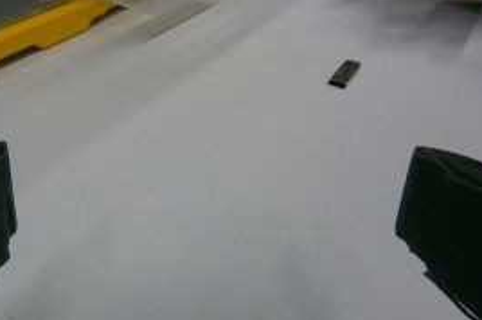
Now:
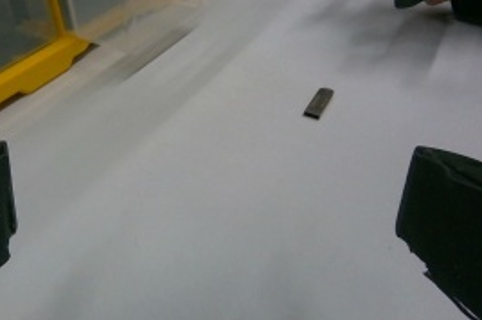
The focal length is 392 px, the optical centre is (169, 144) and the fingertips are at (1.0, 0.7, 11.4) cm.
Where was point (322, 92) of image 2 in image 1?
[348, 64]
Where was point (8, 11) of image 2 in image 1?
out of view
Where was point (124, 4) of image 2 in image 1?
out of view
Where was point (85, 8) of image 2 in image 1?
out of view
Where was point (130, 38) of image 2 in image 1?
[154, 4]
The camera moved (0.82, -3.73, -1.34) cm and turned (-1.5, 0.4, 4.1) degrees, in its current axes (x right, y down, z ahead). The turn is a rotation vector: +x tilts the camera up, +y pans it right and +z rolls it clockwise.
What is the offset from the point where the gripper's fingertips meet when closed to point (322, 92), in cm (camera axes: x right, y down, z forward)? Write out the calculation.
In image 1: (348, 64)
Lens distortion: small
Corrected for the turn = (348, 64) rotated by (1.5, -0.4, -4.1) degrees = (339, 41)
Shift in y = 41 − 92 = -51 px
Pixels from centre = 41 − 144 = -103 px
Depth = (focal length × move down − pixels from centre × move ahead) ÷ shift = (392 × (-3.73) − (-103) × (-1.34)) ÷ (-51) = (-1462.16 − 138.02) ÷ (-51) = -1600.18 ÷ (-51) = 31.4 cm
Right of the camera = (x − centre x) × depth ÷ focal length = (322 − 169) × 31.4 ÷ 392 = 12.3 cm
Down from the camera = (y − centre y) × depth ÷ focal length = (92 − 144) × 31.4 ÷ 392 = -4.2 cm
Offset = (right, down, depth) − fingertips = (12.3, -4.2, 31.4) − (1.0, 0.7, 11.4) = (11.3, -4.9, 20.0) cm
Is that point where the fingertips would close? no
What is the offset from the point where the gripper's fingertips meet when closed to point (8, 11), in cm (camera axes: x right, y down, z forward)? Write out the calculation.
In image 1: out of view, so can't triangulate
Estimated depth ≈ 30.9 cm
Right of the camera = (x − centre x) × depth ÷ focal length = (8 − 169) × 30.9 ÷ 392 = -12.7 cm
Down from the camera = (y − centre y) × depth ÷ focal length = (11 − 144) × 30.9 ÷ 392 = -10.5 cm
Offset = (right, down, depth) − fingertips = (-12.7, -10.5, 30.9) − (1.0, 0.7, 11.4) = (-13.7, -11.2, 19.5) cm
Is that point where the fingertips would close? no
